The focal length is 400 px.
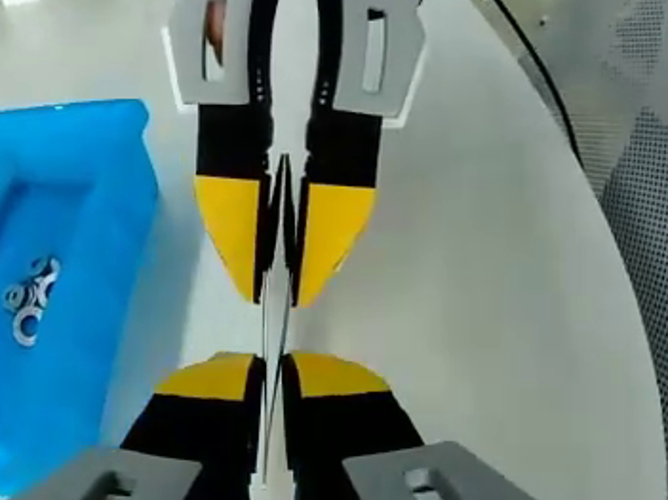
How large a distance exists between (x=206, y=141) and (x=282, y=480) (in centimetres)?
11.7

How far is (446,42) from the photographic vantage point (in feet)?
0.962

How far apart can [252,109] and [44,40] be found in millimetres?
376

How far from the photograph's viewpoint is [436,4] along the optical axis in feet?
1.115

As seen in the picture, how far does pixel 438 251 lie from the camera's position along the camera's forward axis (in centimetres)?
18.2

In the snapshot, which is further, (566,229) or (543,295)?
(566,229)

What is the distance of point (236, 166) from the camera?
0.373 feet

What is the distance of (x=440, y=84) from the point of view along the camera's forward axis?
0.842 ft

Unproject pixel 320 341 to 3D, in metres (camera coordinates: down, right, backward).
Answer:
(0.036, -0.004, -0.156)

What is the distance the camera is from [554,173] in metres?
0.213

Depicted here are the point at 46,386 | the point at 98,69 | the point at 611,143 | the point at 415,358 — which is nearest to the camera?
the point at 46,386

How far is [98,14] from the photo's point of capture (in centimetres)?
32.7

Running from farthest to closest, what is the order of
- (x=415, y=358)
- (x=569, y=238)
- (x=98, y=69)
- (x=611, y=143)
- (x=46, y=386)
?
(x=98, y=69)
(x=611, y=143)
(x=569, y=238)
(x=415, y=358)
(x=46, y=386)

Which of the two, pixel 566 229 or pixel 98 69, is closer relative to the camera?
pixel 566 229

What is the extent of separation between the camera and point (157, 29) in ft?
0.977

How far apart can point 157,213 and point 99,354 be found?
0.081m

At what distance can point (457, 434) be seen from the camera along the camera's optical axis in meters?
0.137

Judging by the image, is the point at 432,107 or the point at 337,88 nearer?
the point at 337,88

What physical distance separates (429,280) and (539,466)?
97 millimetres

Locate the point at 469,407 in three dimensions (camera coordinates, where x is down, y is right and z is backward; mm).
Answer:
(63, 54, -142)

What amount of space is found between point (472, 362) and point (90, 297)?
0.146m

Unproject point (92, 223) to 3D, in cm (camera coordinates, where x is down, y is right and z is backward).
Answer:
(-0.7, -8.4, -12.2)

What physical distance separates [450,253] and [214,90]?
126 mm
